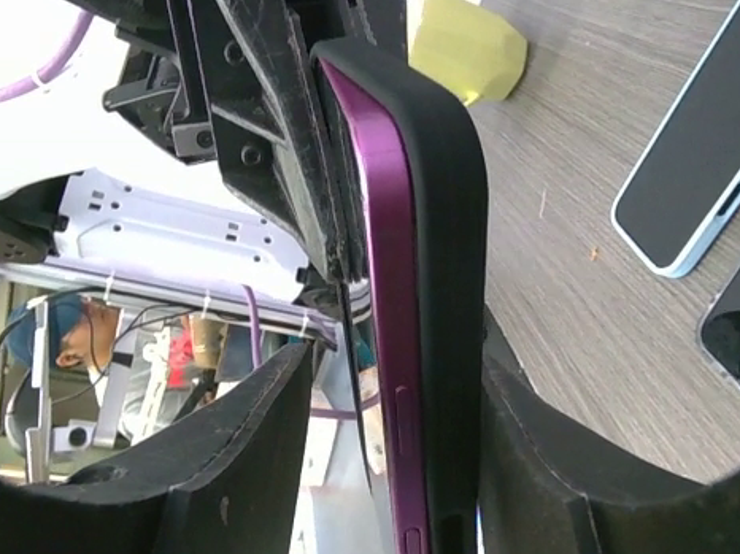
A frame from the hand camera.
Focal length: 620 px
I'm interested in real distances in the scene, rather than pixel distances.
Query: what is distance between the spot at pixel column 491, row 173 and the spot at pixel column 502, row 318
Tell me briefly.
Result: Around 6.0 inches, point to point.
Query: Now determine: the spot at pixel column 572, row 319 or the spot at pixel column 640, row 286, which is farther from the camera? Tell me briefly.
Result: The spot at pixel column 572, row 319 sits farther back.
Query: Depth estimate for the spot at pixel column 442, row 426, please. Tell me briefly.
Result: Around 4.3 inches.
